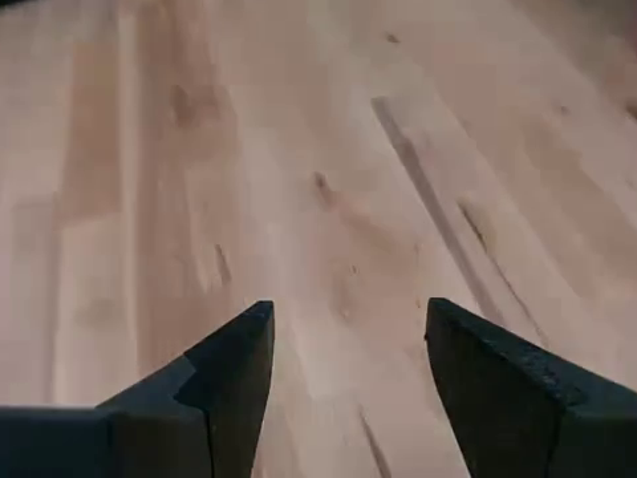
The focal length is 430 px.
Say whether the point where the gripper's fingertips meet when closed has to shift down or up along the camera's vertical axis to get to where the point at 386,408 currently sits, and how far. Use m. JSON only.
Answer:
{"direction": "down", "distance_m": 0.056}

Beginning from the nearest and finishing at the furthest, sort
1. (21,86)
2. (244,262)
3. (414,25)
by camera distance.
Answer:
1. (244,262)
2. (414,25)
3. (21,86)

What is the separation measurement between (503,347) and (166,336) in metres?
0.193

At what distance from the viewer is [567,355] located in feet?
0.627

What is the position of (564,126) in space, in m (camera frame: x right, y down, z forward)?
(0.145, -0.066, 0.256)

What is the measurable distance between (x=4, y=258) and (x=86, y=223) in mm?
59

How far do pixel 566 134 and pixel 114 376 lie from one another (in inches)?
11.25

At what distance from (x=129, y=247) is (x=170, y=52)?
195 millimetres

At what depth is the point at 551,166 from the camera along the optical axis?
0.243 meters

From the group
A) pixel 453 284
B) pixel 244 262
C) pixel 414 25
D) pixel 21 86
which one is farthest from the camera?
pixel 21 86

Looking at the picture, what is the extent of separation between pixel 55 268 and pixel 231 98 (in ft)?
0.553

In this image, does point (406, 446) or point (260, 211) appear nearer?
point (406, 446)

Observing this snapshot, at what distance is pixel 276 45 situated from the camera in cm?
34.5

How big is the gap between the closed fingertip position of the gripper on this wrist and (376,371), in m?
0.103

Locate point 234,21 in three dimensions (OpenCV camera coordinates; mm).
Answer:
(-74, -189, 373)

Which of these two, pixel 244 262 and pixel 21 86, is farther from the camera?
pixel 21 86

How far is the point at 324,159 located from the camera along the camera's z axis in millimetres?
274

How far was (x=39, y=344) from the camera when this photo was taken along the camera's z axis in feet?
0.784

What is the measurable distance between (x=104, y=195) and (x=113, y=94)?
0.354 ft

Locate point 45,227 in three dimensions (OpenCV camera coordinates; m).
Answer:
(-0.185, -0.008, 0.285)

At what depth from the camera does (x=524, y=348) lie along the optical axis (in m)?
0.077

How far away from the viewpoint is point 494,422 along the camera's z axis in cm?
7.5

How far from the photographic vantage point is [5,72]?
15.63 inches

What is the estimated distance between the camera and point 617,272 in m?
0.206

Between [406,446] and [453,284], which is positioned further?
[453,284]

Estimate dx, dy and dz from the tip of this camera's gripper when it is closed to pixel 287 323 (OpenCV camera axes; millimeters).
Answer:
(-24, 24, 112)

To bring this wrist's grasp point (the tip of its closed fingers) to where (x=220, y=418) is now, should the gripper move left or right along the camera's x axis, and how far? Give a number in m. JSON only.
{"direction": "left", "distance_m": 0.022}
